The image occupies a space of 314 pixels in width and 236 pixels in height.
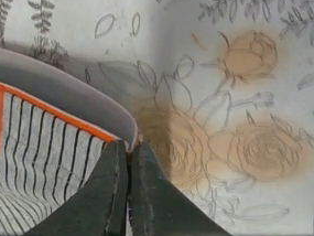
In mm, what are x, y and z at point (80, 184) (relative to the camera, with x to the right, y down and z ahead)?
(-36, 31, 223)

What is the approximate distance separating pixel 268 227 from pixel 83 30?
11.2cm

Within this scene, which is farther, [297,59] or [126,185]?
[297,59]

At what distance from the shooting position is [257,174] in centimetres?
19.2

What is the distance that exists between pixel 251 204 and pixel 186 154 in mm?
34

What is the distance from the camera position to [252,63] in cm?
16.9

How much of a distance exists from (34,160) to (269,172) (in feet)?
0.351

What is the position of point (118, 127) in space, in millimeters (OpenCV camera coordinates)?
(-16, 4, 196)

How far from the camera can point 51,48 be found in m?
0.195

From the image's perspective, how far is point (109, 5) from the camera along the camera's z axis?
17.6cm

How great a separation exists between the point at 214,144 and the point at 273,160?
0.92 inches

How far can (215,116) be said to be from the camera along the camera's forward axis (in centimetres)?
18.5

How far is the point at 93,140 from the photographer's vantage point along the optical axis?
203mm

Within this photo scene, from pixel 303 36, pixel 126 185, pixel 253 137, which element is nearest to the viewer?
pixel 126 185

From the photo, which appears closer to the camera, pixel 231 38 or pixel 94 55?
pixel 231 38

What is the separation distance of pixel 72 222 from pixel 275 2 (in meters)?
0.106

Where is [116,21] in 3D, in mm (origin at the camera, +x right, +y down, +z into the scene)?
(-16, -37, 178)

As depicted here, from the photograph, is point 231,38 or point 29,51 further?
point 29,51

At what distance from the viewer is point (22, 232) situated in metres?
0.261

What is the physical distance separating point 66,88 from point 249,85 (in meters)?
0.074

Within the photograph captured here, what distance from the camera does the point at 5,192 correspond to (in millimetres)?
247

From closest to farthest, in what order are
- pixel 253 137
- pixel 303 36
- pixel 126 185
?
pixel 126 185 → pixel 303 36 → pixel 253 137

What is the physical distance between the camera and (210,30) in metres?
0.168
